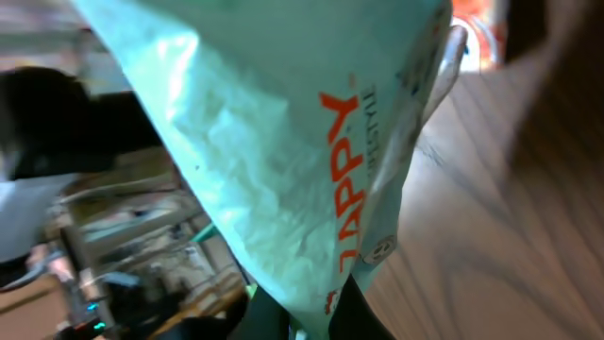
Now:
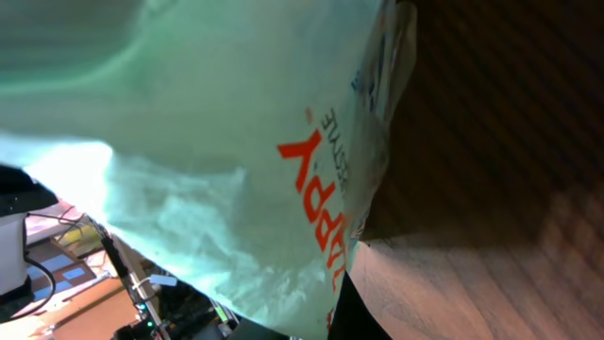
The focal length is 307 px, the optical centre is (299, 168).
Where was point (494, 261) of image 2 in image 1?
[582, 216]
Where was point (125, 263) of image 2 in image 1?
[80, 257]
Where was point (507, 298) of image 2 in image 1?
[585, 242]
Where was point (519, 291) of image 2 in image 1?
[597, 235]
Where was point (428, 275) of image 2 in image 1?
[521, 231]
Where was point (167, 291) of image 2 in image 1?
[123, 291]
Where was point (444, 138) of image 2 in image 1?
[561, 134]
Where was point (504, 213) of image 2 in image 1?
[597, 183]
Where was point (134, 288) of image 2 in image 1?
[85, 286]
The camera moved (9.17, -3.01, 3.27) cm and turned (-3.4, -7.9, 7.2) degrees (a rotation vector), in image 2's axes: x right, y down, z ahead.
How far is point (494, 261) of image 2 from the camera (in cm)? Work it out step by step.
In image 1: (582, 216)
Lens distortion: small
Without the rotation = (582, 216) rotated by (3.4, 7.9, -7.2) degrees = (674, 159)
Parallax in x = 674 - 494 = 180 px
Pixels from centre = 674 - 299 = 375 px
Depth = (focal length × move right - pixels from centre × move ahead) / parallax = (307 × 9.17 - 375 × 3.27) / 180 = (2815.19 - 1226.25) / 180 = 1588.94 / 180 = 8.8 cm
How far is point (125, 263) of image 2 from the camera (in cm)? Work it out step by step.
In image 1: (80, 257)
Lens distortion: small
Without the rotation = (80, 257) rotated by (3.4, 7.9, -7.2) degrees = (151, 253)
Parallax in x = 151 - 125 = 26 px
Pixels from centre = 151 - 299 = -148 px
Depth = (focal length × move right - pixels from centre × move ahead) / parallax = (307 × 9.17 - (-148) × 3.27) / 26 = (2815.19 - (-483.96)) / 26 = 3299.15 / 26 = 126.9 cm
